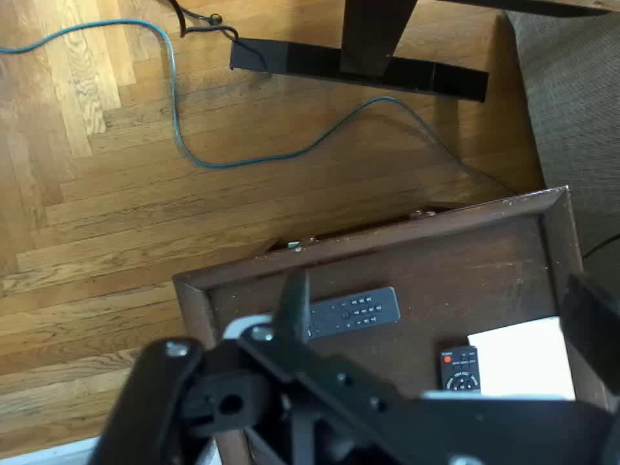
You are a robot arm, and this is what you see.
(1) What distance is the side table @ <476, 258> from the camera at, in mm? Roughly is fine. Leave out the unit.
Solution: 607
(2) What distance is the spot at <100, 407> from the camera at, in mm? Roughly is fine. Leave out the unit.
Solution: 1356
(3) What distance is the longer remote @ <460, 370> from the camera at, in mm? Roughly is fine. Leave out the unit.
Solution: 595
